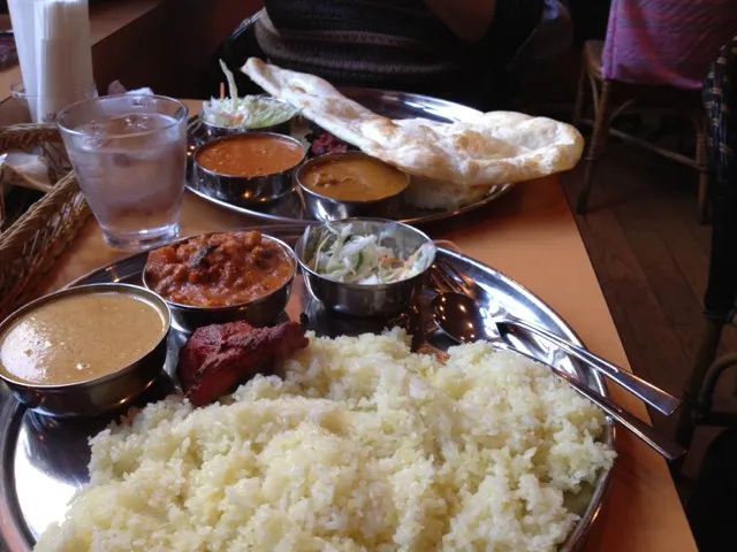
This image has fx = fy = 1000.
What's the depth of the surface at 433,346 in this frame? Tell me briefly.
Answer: Roughly 24 inches from the viewpoint.
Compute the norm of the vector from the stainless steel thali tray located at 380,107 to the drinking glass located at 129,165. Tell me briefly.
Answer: About 14 inches.
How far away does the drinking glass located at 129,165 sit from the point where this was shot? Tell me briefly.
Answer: Somewhere near 26 inches.
